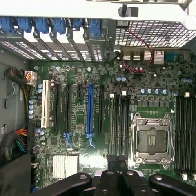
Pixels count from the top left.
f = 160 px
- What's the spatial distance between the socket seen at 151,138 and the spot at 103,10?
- Roughly 23.1 cm in a straight line.
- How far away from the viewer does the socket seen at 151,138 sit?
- Depth: 29.2 cm.
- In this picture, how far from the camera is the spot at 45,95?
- Approximately 29.8 cm.
